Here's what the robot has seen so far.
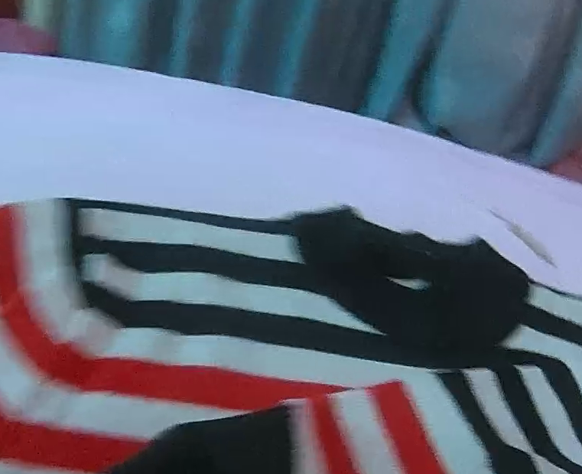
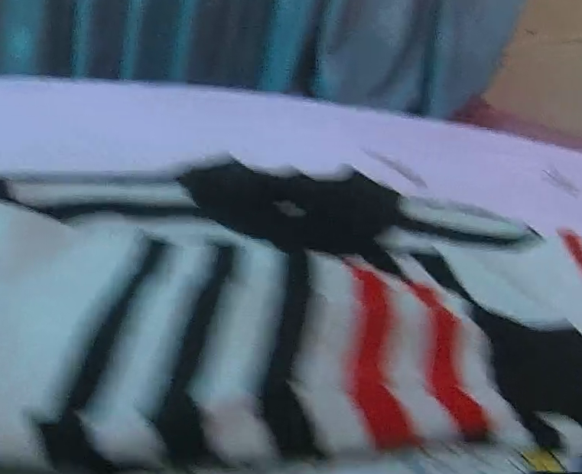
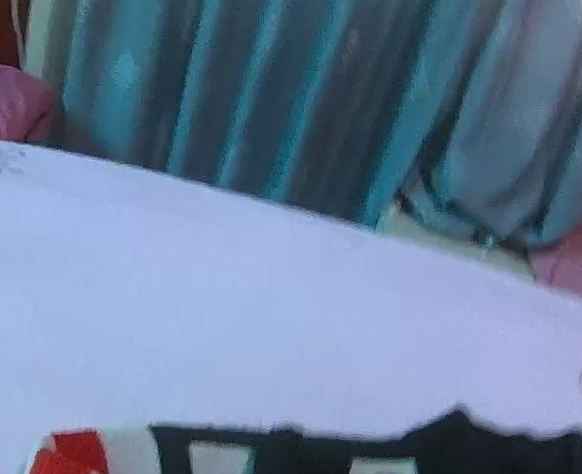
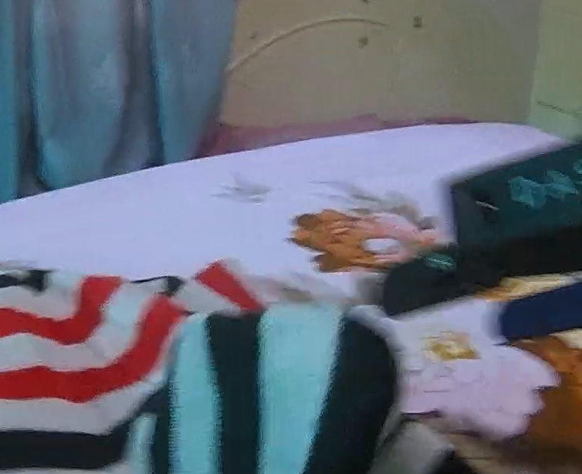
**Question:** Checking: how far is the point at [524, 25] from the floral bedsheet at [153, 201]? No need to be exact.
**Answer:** Best guess: 2.47 meters.

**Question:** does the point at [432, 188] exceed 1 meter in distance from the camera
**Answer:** No.

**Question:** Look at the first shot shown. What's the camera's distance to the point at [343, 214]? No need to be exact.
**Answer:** Looks like 0.34 meters.

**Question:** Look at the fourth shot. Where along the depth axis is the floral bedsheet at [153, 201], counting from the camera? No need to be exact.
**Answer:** The camera is 0.53 meters from the floral bedsheet at [153, 201].

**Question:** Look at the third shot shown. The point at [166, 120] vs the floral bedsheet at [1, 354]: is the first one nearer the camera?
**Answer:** No.

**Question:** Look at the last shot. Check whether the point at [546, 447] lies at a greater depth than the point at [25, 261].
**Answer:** No.

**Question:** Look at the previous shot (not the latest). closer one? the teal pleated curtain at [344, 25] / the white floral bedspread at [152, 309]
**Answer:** Closer: the white floral bedspread

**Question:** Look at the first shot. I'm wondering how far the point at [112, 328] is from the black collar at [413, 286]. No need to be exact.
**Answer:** Estimated: 0.16 meters.

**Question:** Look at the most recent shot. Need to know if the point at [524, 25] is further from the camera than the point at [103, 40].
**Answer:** Yes.

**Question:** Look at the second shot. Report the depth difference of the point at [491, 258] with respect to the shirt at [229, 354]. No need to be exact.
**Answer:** 0.16 meters, approximately.

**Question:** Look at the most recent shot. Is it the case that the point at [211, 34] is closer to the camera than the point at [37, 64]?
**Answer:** No.

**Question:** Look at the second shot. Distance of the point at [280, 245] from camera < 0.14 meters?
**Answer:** No.

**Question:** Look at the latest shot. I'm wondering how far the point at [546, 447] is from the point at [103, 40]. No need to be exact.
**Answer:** roughly 1.36 meters

